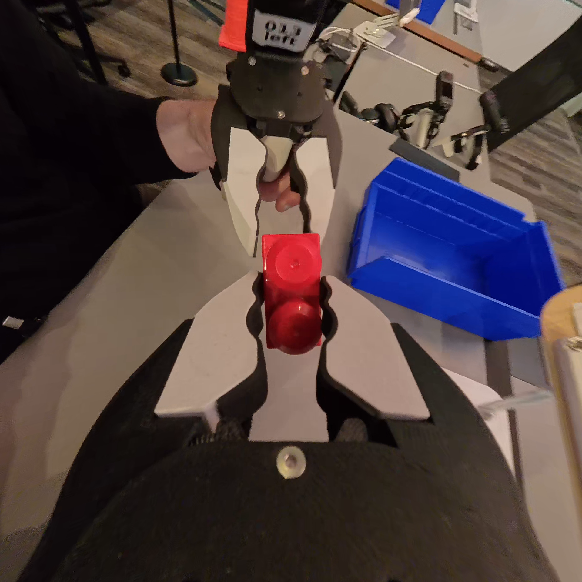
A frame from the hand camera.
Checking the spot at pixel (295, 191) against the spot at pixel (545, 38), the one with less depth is the spot at pixel (295, 191).
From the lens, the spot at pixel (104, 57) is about 5.1 ft away.
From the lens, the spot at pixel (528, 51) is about 11.0 ft away.
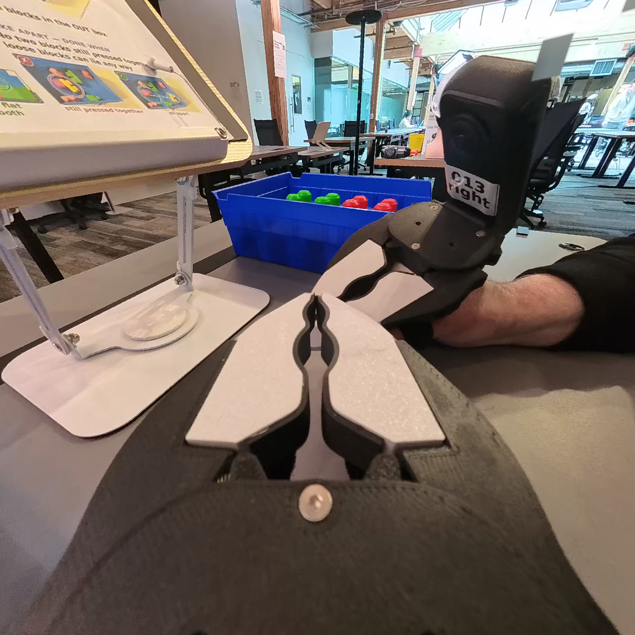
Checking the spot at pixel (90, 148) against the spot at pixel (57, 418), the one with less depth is the spot at pixel (90, 148).
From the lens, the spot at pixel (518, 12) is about 15.8 ft away.
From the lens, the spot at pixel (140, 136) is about 0.6 ft away.
